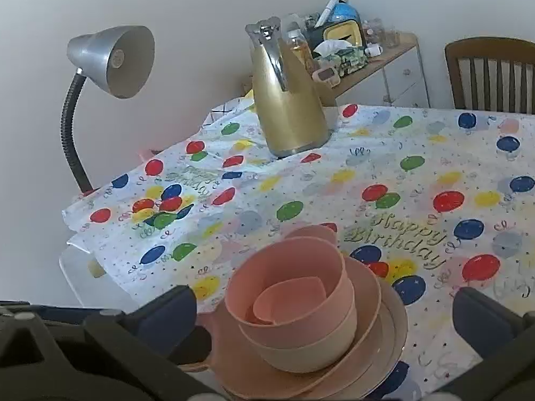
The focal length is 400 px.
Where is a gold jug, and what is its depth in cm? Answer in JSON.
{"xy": [288, 104], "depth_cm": 79.2}
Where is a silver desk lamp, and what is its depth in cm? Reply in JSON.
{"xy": [116, 59], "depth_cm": 62.1}
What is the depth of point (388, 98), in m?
1.316
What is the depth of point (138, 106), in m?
1.023
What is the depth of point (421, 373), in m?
0.350
